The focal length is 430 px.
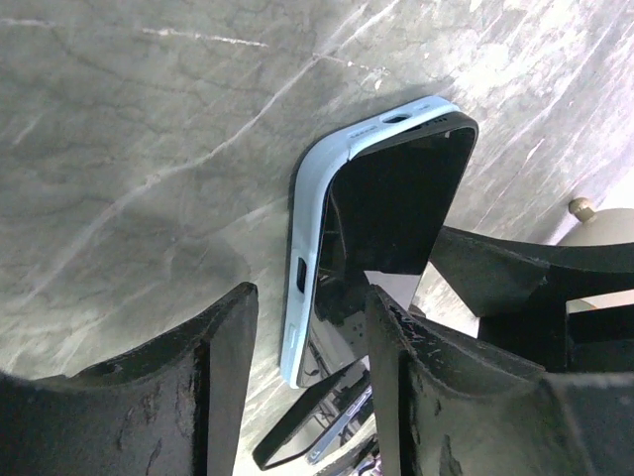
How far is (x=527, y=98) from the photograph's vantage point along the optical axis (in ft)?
0.739

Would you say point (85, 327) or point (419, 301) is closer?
point (85, 327)

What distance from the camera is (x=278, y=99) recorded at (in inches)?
4.44

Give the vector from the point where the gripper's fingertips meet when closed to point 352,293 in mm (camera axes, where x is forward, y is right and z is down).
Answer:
(33, 17, 5)

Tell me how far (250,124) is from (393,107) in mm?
60

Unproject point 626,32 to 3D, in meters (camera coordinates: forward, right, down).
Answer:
(0.266, 0.198, -0.131)

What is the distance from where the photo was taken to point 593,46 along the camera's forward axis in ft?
0.795

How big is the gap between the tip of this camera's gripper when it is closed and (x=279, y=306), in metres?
0.040

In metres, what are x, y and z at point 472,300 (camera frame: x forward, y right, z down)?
(0.243, 0.089, 0.036)

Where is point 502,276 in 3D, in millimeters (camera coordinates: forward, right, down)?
(221, 97, 20)

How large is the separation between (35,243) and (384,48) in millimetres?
105

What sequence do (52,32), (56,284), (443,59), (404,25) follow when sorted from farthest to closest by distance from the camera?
(443,59) → (404,25) → (56,284) → (52,32)

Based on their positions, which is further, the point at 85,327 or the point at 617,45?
the point at 617,45

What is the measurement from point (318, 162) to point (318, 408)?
0.209m

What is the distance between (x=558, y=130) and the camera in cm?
29.6

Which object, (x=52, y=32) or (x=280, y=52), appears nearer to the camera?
(x=52, y=32)

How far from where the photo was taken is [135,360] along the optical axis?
8.1 cm

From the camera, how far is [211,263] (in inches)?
5.36

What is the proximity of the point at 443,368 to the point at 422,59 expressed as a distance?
0.108m

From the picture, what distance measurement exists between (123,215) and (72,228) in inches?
0.44

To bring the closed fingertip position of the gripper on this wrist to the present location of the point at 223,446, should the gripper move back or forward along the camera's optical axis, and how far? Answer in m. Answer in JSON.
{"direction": "back", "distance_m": 0.043}

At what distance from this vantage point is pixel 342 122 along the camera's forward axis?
136 millimetres

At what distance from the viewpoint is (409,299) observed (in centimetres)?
23.0

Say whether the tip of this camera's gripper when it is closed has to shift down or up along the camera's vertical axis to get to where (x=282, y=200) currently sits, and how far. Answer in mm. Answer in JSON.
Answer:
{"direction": "up", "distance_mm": 31}

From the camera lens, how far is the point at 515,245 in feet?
0.711

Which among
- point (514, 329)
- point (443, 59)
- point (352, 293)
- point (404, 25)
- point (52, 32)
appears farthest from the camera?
point (514, 329)

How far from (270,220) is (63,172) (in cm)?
6.7
